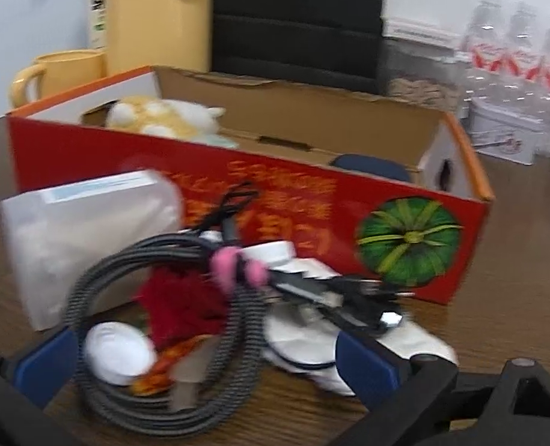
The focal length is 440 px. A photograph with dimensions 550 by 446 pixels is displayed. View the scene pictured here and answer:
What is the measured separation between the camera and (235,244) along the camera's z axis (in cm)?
20.4

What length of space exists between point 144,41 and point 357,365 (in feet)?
1.591

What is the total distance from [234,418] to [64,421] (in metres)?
0.071

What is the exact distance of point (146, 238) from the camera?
7.88 inches

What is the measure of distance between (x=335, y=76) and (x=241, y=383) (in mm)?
507

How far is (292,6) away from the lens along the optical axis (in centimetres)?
57.0

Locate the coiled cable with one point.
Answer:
[159, 334]

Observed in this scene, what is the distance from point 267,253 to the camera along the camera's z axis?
0.222 m

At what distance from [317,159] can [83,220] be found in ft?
0.974

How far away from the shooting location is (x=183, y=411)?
16.0 centimetres

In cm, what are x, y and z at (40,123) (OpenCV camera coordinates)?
(-15.8, -6.9, 27.0)

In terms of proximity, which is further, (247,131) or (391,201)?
(247,131)

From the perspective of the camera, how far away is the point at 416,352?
206mm

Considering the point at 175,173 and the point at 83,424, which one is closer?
the point at 83,424

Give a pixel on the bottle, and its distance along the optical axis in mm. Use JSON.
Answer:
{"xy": [87, 238], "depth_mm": 190}

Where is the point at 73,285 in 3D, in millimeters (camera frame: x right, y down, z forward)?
(-93, 29, 190)

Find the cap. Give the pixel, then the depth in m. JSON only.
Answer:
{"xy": [120, 352], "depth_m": 0.178}

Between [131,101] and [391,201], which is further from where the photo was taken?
[131,101]

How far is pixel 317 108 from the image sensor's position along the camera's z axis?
446mm

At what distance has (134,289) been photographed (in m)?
0.214
